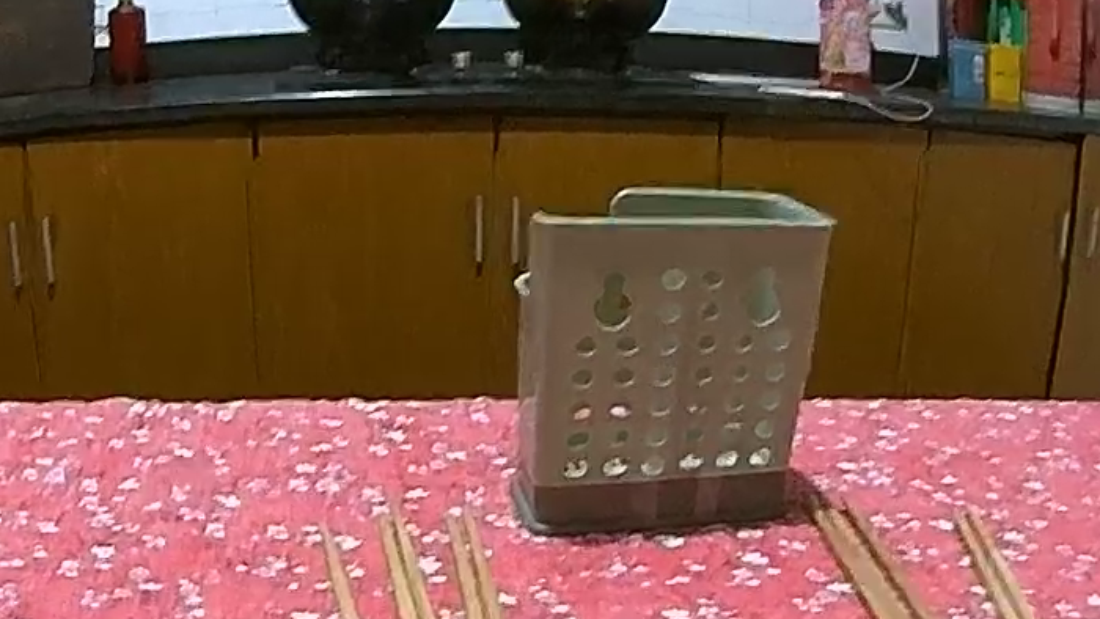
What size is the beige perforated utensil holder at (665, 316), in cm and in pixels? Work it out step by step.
True size ≈ 15.4 cm
Edges: (673, 528), (676, 188)
Apparent size = √((676 - 673)² + (528 - 188)²) = 340 px
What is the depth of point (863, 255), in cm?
153.1
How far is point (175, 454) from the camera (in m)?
0.49
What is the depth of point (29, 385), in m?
1.53
